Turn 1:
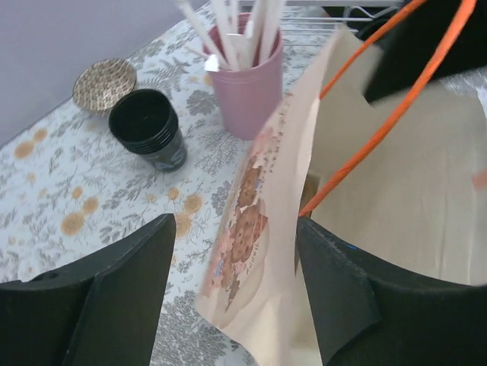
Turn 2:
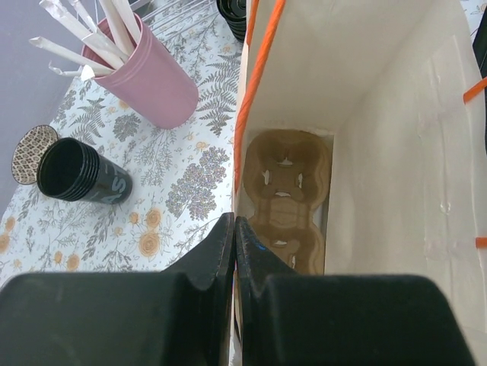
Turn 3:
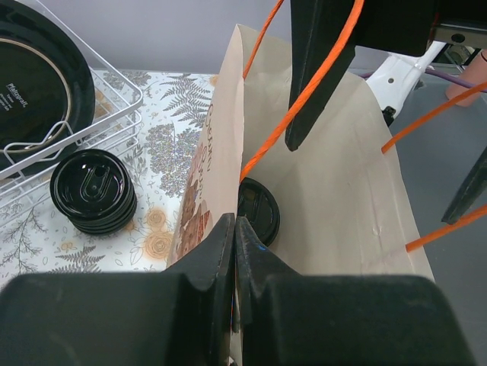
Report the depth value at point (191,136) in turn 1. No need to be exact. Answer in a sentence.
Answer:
The distance from the camera to point (191,136) in turn 1 comes out to 52 cm.
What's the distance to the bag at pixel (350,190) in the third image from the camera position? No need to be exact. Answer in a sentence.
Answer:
The depth of the bag at pixel (350,190) in the third image is 25 cm.
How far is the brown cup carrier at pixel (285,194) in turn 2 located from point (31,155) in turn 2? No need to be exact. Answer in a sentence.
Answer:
The distance of the brown cup carrier at pixel (285,194) in turn 2 from point (31,155) in turn 2 is about 49 cm.
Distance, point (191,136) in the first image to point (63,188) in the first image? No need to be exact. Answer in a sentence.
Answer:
Point (191,136) in the first image and point (63,188) in the first image are 24 cm apart.
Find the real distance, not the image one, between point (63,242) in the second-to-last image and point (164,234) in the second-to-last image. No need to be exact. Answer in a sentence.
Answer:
Point (164,234) in the second-to-last image lies at a distance from point (63,242) in the second-to-last image of about 22 cm.
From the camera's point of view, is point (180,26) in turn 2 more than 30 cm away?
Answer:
yes
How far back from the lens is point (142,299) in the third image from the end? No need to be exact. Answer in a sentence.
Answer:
Point (142,299) in the third image from the end sits 10 cm from the camera.
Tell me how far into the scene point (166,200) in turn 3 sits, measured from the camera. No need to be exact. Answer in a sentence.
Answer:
The camera sees point (166,200) in turn 3 at a depth of 45 cm.
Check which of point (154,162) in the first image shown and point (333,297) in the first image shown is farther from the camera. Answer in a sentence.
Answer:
Seen from the camera, of point (154,162) in the first image shown and point (333,297) in the first image shown the further one is point (154,162) in the first image shown.
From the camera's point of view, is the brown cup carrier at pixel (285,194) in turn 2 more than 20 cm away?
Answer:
yes
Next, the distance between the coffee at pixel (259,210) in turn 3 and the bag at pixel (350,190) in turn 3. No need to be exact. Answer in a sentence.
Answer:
distance from the coffee at pixel (259,210) in turn 3 to the bag at pixel (350,190) in turn 3 is roughly 11 cm
